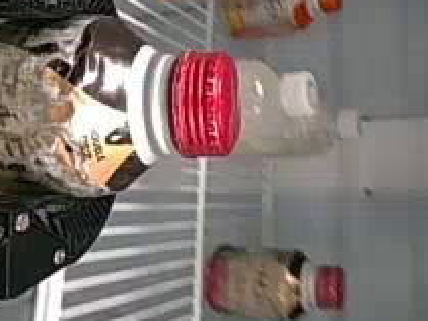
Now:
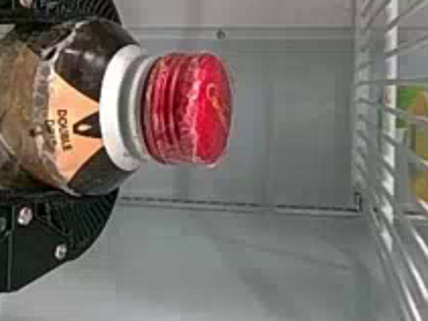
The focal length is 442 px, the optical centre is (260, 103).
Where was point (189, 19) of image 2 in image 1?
[339, 183]
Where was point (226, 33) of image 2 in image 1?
[373, 192]
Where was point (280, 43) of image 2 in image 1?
[427, 202]
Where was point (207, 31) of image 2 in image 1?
[356, 190]
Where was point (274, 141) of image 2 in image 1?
out of view
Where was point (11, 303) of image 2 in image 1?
out of view
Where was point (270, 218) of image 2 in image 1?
out of view
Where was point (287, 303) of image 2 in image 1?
out of view
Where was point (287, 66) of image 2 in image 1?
out of view
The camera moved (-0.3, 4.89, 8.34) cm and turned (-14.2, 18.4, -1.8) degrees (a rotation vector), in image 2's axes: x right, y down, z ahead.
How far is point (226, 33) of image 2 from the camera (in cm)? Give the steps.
Match in image 1: (373, 192)
Lens distortion: small
With the camera's turn undone = (373, 192) rotated by (14.2, -18.4, 1.8) degrees = (226, 81)
Disparity in y = 81 - 33 = 48 px
Pixels from centre = 81 - 103 = -22 px
Depth = (focal length × move down - pixels from centre × move ahead) / disparity = (442 × 4.89 - (-22) × 8.34) / 48 = (2161.38 - (-183.48)) / 48 = 2344.86 / 48 = 48.9 cm
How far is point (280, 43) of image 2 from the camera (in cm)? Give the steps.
Match in image 1: (427, 202)
Lens distortion: small
With the camera's turn undone = (427, 202) rotated by (14.2, -18.4, 1.8) degrees = (274, 90)
Disparity in y = 90 - 43 = 47 px
Pixels from centre = 90 - 103 = -13 px
Depth = (focal length × move down - pixels from centre × move ahead) / disparity = (442 × 4.89 - (-13) × 8.34) / 47 = (2161.38 - (-108.42)) / 47 = 2269.8 / 47 = 48.3 cm
